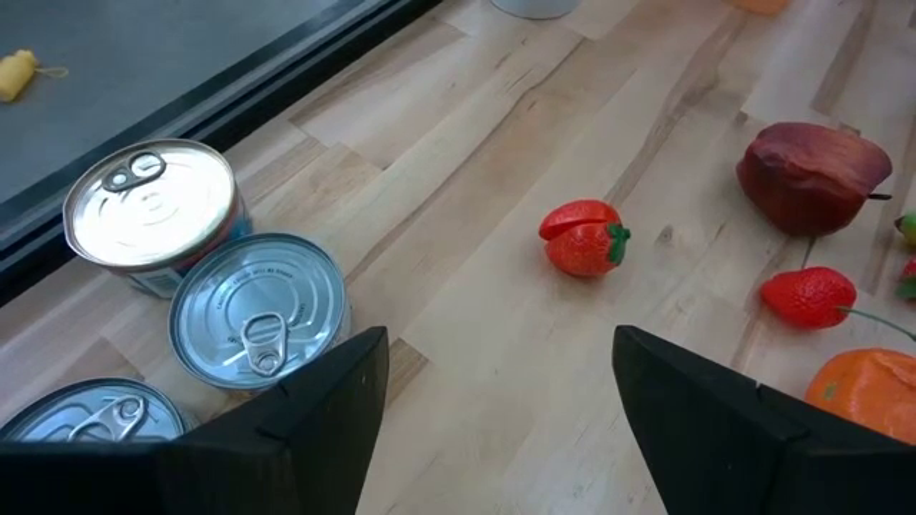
The distance separating the cans located at (258, 308) from the fingertips is 16.6 cm.
